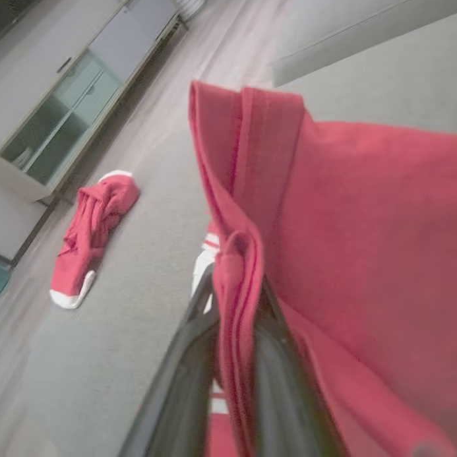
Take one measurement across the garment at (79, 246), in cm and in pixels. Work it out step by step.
Actual size ~ 22.5 cm
Opposite edges: (52, 299), (120, 170)
Apparent size = sqrt((120 - 52)**2 + (299 - 170)**2) = 146 px
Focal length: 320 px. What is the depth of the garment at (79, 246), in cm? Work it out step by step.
Depth = focal length * actual size / apparent size = 320 * 22.5 / 146 = 49.3 cm
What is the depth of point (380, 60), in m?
0.31
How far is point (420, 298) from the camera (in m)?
0.13
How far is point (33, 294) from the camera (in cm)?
180.4
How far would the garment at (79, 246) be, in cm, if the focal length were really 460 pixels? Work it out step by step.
Depth = focal length * actual size / apparent size = 460 * 22.5 / 146 = 70.9 cm
